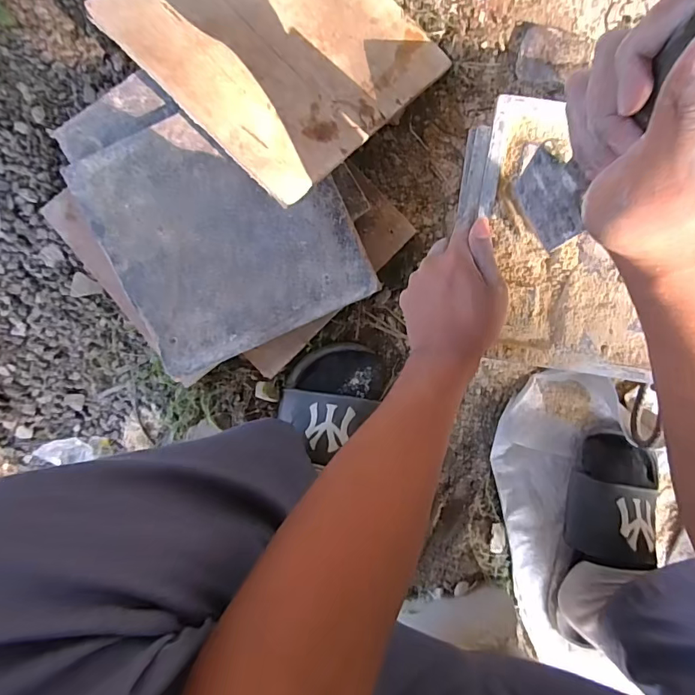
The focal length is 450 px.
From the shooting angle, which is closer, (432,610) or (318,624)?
(318,624)

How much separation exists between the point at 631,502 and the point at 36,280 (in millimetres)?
734

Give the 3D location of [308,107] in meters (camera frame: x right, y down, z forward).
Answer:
(-0.036, -0.232, 0.419)

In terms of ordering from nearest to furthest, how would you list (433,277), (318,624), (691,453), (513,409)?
(318,624) → (691,453) → (433,277) → (513,409)

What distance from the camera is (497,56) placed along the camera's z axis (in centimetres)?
45.8

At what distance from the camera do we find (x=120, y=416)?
613 millimetres

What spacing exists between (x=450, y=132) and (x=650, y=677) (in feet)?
1.946

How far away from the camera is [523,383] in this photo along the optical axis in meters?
0.543

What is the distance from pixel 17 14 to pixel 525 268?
2.019 feet

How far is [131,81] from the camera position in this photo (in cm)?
46.9

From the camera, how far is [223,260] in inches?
18.75

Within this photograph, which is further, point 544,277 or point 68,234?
point 68,234

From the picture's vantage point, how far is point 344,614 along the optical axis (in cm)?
22.0

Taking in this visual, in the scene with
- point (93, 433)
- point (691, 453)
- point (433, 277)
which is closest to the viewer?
point (691, 453)

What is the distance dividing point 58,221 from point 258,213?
23.6 centimetres

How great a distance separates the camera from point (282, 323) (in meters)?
0.484

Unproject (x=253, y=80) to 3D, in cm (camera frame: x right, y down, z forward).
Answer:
(-8.5, -25.1, 41.0)

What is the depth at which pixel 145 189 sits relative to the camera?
0.474 metres

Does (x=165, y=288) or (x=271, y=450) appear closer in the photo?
(x=271, y=450)

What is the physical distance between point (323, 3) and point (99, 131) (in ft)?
0.873

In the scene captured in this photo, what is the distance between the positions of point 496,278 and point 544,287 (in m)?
0.063

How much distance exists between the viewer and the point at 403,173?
0.500 metres

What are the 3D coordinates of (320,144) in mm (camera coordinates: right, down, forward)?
(-24, -196, 419)
